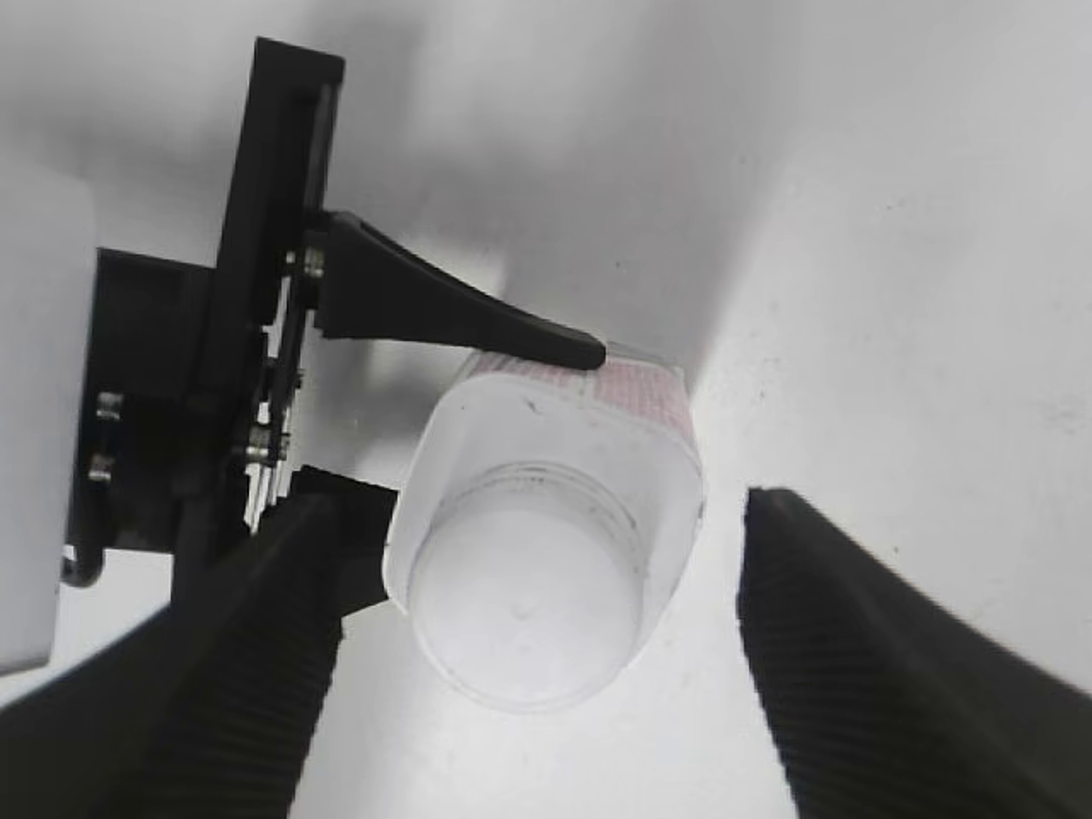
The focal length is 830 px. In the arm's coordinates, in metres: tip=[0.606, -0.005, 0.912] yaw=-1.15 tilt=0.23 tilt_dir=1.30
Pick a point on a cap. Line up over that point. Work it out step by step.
Cap: pixel (531, 587)
Going straight down, the gripper lands at: (555, 515)
Error right in the image ≈ -0.003 m
Error up in the image ≈ -0.011 m
Image right, in the arm's axes = (cos(yaw), sin(yaw)) = (cos(-1.15), sin(-1.15)) = (0.408, -0.913)
Image up, in the arm's axes = (-sin(yaw), cos(yaw)) = (0.913, 0.408)
Move = error right · image right + error up · image up = -0.003 · (0.408, -0.913) + (-0.011) · (0.913, 0.408) = (-0.011, -0.002) m
Goal = tip + move = (0.606, -0.005) + (-0.011, -0.002) = (0.595, -0.007) m
Length of the move = √((-0.011)² + (-0.002)²) = 0.011 m
Lined up before the move (within 0.02 m)? 0.011 < 0.02, so yes
